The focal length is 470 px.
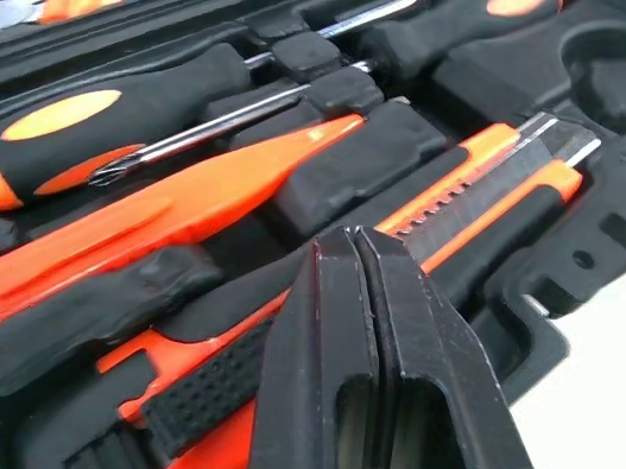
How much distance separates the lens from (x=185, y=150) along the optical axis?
12.7 cm

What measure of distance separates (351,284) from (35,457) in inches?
2.49

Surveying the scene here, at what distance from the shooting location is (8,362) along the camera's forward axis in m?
0.09

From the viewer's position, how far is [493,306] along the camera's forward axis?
99 millimetres

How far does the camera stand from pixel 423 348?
0.206 feet

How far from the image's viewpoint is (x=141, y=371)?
0.09 m

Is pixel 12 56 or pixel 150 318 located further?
pixel 12 56

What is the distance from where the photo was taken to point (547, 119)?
0.13 meters

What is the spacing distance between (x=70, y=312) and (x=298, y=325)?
5.1cm

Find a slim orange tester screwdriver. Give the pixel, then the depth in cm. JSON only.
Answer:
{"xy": [174, 219], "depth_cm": 10.8}

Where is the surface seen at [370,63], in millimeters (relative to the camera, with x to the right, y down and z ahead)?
(18, -56, 150)

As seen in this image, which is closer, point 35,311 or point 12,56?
point 35,311

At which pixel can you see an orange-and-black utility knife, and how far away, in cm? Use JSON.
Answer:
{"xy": [493, 183], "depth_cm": 11.8}

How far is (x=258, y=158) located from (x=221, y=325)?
46 millimetres

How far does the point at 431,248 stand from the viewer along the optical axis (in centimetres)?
10.7

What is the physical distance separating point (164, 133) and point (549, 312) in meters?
0.11

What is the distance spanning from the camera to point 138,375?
0.09m

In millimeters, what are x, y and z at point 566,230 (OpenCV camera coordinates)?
(59, -1, 109)
